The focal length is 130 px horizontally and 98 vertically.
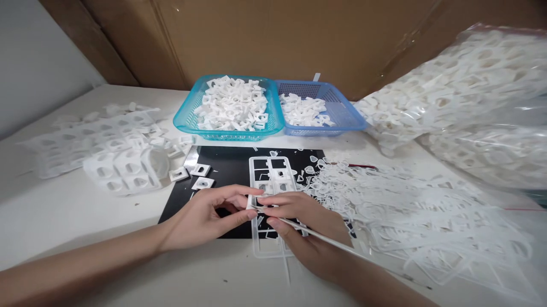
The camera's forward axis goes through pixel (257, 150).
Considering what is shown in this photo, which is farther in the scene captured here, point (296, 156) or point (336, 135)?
point (336, 135)

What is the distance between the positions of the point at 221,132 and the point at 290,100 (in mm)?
271

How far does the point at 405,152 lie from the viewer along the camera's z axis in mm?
324

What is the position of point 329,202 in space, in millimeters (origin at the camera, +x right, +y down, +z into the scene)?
(124, 118, 229)

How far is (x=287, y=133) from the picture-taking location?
0.328m

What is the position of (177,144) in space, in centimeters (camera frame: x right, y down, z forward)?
(-17.3, -1.9, 28.9)

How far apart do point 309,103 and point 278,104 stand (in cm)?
14.3

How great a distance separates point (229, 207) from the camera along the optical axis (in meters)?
0.200

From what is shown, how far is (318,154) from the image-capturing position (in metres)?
0.299

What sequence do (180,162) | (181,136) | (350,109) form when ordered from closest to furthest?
1. (180,162)
2. (181,136)
3. (350,109)

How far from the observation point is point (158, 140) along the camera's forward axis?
0.914 feet

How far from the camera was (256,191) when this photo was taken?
18.2cm

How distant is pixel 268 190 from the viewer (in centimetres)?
23.4

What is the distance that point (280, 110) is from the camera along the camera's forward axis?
291 mm

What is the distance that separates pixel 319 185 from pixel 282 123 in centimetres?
17.2

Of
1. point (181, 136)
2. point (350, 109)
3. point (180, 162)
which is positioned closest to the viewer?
point (180, 162)

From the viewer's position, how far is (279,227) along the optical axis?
0.460ft

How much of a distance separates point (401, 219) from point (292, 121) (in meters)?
0.300

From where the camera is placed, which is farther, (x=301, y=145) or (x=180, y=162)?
(x=301, y=145)

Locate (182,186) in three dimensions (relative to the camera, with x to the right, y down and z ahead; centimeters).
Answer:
(-13.2, 8.4, 23.6)

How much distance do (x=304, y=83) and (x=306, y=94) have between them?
0.043 meters

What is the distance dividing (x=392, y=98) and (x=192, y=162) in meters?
0.446
